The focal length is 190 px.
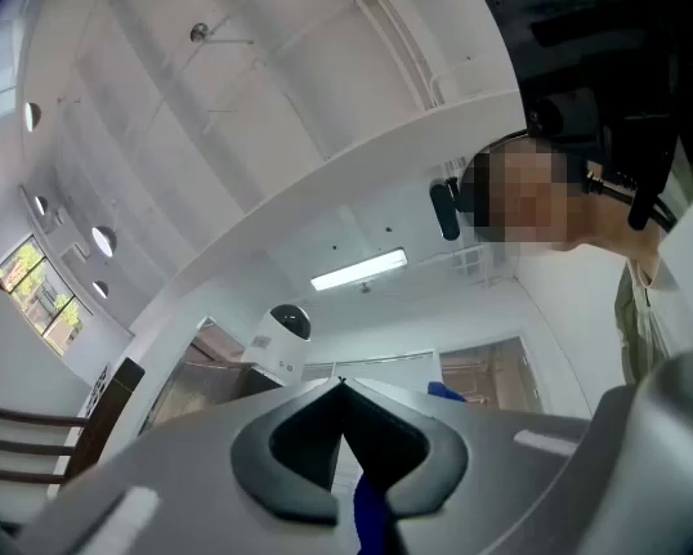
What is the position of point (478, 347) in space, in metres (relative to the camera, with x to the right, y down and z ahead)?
(1.497, 0.774, 1.885)

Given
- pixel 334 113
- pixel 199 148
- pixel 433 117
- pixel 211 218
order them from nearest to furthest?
pixel 433 117
pixel 334 113
pixel 199 148
pixel 211 218

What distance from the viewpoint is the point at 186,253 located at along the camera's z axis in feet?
10.303

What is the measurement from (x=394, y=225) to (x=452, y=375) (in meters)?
2.146

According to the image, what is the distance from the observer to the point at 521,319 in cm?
179.0

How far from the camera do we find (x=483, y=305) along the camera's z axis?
2207 millimetres

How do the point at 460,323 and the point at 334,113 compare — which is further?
the point at 460,323

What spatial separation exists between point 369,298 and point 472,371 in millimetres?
1942

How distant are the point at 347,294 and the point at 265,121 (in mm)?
2936

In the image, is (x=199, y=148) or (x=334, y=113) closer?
(x=334, y=113)

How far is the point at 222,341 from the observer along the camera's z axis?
4704 millimetres

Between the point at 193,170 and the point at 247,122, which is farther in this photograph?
the point at 193,170

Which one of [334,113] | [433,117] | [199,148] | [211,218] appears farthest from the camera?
[211,218]

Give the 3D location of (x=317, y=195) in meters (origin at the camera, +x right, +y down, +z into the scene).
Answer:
(-0.141, -0.407, 0.914)

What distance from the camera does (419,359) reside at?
209.2 centimetres

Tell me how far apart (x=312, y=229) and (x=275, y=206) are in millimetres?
1847

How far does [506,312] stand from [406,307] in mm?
1349

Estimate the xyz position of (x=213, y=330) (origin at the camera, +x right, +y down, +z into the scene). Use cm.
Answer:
(-349.1, 136.3, 437.9)

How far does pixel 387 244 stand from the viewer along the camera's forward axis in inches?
107.57

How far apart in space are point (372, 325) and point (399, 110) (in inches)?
107.39

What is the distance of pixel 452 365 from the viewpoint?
2160 mm

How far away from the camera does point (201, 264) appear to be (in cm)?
136.2

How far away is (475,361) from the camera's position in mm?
2048
